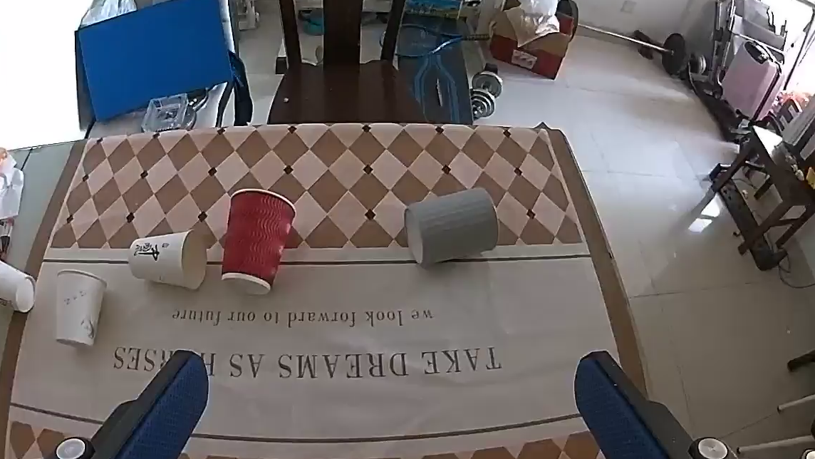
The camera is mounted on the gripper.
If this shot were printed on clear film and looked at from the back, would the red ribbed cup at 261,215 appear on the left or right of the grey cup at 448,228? right
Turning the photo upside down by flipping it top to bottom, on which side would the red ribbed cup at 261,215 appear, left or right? left
